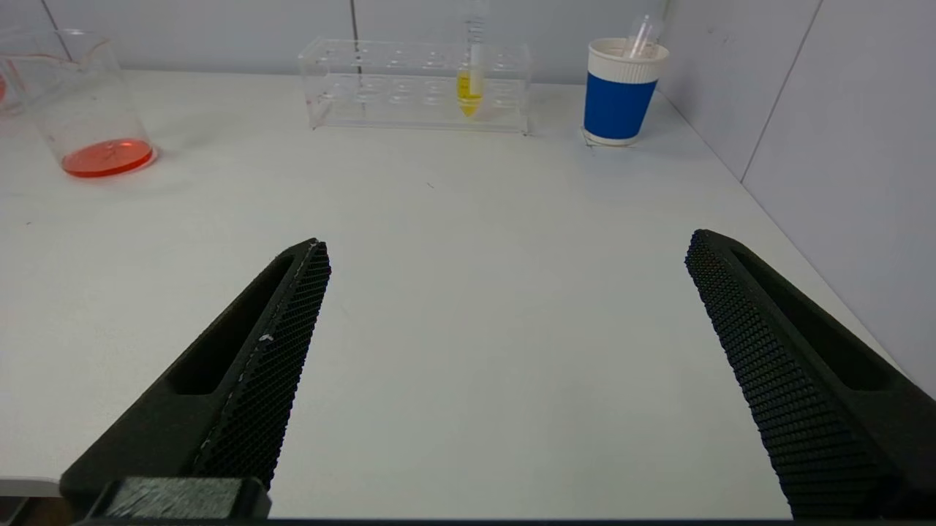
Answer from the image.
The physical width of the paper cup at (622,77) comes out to 64 millimeters.
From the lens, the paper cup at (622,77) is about 450 millimeters away.
